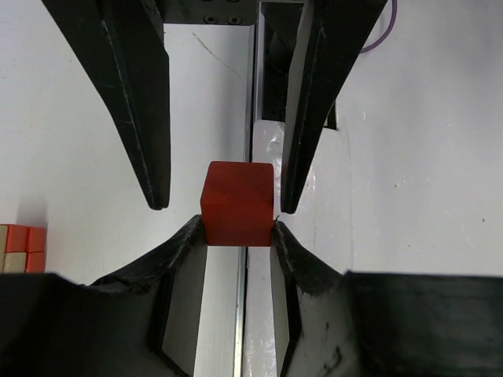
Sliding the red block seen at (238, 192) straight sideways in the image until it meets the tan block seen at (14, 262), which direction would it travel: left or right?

Left

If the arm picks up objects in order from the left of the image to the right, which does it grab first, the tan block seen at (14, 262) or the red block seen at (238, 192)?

The tan block

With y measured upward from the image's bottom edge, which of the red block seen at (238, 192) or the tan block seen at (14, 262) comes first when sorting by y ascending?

The tan block

